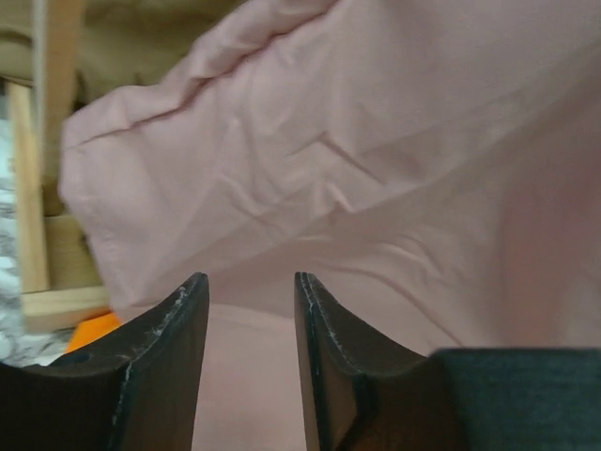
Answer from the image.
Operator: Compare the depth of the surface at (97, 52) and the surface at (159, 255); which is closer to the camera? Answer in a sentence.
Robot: The nearer to the camera, of the surface at (97, 52) and the surface at (159, 255), is the surface at (159, 255).
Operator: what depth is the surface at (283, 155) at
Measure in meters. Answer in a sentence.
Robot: The z-distance from the camera to the surface at (283, 155) is 0.159 m.
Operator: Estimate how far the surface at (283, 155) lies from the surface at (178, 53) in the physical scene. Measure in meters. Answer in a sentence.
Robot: The distance from the surface at (178, 53) to the surface at (283, 155) is 0.188 m.
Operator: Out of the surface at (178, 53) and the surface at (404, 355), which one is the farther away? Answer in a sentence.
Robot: Depth comparison of the surface at (178, 53) and the surface at (404, 355): the farther is the surface at (178, 53).
